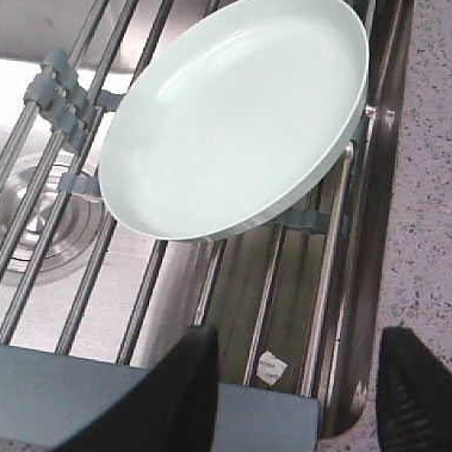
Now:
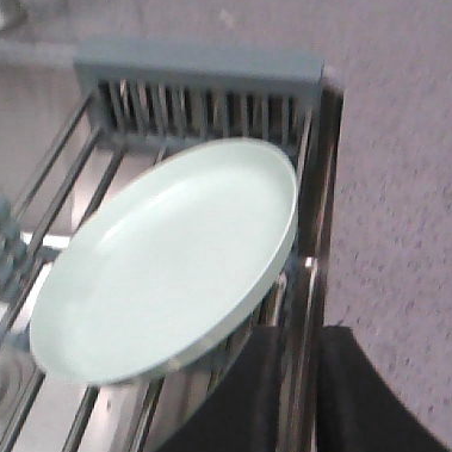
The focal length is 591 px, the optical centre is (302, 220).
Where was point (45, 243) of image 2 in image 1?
[104, 88]
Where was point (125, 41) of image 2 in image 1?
out of view
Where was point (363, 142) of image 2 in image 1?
out of view
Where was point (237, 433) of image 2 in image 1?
on the gripper
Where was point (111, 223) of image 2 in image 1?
[170, 74]
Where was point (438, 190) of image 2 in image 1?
out of view
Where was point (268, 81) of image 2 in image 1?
out of view
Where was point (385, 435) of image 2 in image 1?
on the gripper
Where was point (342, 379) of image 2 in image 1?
on the gripper
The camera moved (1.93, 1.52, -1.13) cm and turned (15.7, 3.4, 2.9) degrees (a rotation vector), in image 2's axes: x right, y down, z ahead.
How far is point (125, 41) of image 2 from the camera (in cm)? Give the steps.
In image 1: out of view, so can't triangulate
Estimated depth: about 45.5 cm
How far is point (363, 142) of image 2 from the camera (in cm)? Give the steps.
In image 1: out of view, so can't triangulate
Estimated depth: about 42.7 cm
